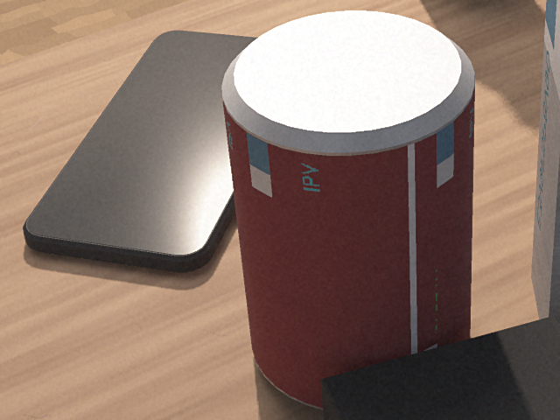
> depth from camera for the surface at (445, 402)
a: 0.24 metres
b: 1.02 metres
c: 0.63 metres
d: 0.39 metres
d
> Which has the larger distance to the camera, the phone seen at (150, 164) or the can seen at (351, 193)?
a: the phone
b: the can
a
> which is nearer, the surface at (427, 310) or the surface at (209, 34)
a: the surface at (209, 34)
b: the surface at (427, 310)
b
